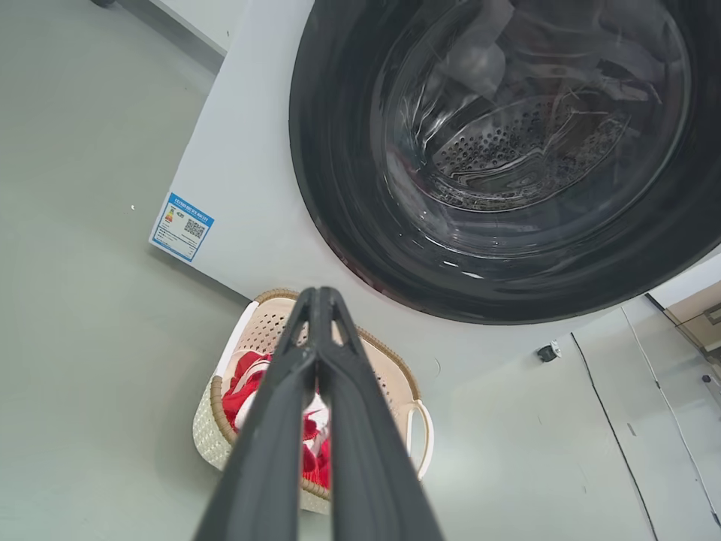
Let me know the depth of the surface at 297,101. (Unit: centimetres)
39.9 cm
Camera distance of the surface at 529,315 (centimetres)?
54.8 cm
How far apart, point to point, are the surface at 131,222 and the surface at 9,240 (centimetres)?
18.3 cm
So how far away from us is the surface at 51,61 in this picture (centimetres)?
68.5 cm
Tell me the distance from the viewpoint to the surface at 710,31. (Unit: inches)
13.3 in
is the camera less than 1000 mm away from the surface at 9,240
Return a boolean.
True
